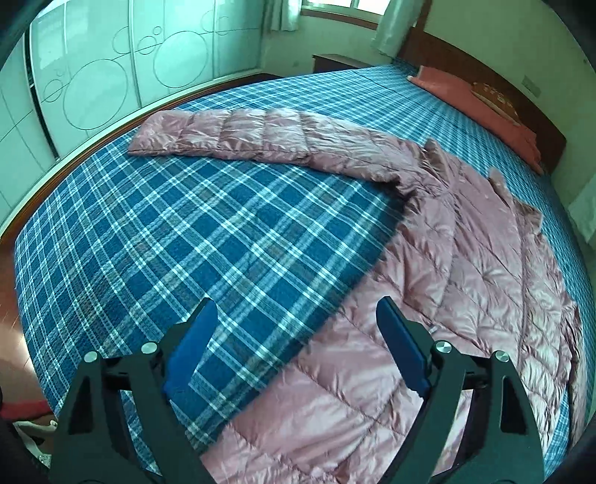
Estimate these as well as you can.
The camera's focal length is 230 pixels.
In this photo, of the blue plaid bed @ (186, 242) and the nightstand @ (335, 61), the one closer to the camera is the blue plaid bed.
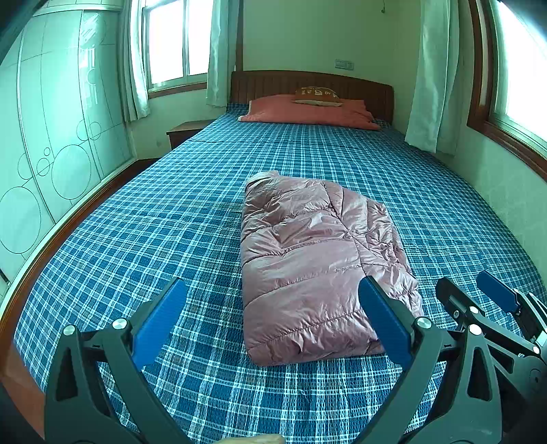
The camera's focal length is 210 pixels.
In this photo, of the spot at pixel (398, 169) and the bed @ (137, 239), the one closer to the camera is the bed @ (137, 239).
